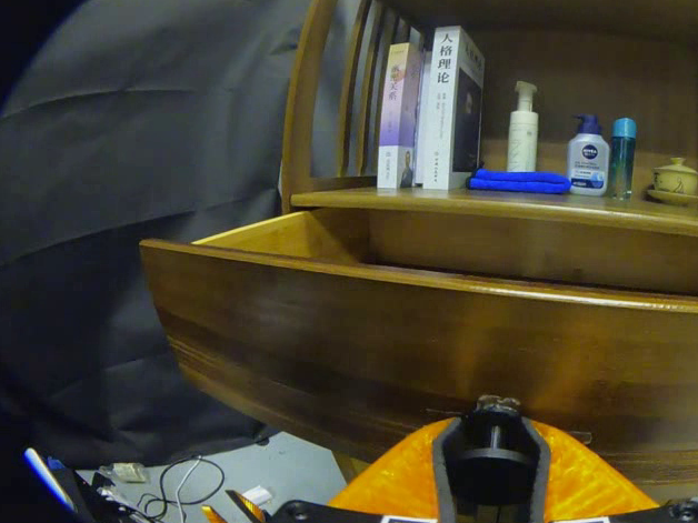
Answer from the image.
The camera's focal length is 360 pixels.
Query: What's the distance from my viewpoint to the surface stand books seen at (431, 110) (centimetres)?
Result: 42.6 centimetres.
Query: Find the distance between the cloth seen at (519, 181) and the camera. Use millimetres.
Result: 423 millimetres.
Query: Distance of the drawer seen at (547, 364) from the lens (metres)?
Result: 0.115 metres.
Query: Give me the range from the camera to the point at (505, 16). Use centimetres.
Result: 45.6 centimetres.
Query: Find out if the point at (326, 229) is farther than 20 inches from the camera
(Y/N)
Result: N.
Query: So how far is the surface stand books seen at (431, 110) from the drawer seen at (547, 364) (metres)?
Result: 0.411 metres.
